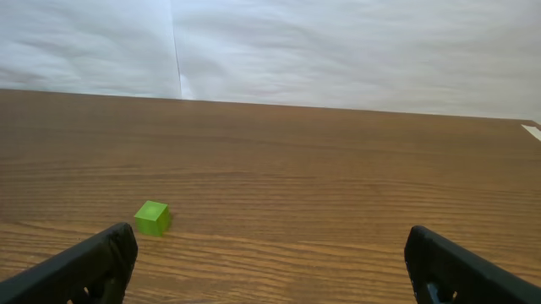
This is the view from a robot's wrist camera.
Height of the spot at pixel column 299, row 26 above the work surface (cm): 16.9
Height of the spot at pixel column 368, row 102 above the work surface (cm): 2.0
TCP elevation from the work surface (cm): 17.4
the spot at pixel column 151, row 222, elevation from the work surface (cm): 2.2
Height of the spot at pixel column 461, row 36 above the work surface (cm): 16.8
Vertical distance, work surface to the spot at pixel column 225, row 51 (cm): 11.2
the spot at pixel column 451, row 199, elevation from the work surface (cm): 0.0
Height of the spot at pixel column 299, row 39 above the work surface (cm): 14.5
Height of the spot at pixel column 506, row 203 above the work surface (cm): 0.0
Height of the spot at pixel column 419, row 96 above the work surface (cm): 4.3
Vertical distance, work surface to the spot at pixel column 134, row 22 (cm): 16.0
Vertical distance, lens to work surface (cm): 25.2
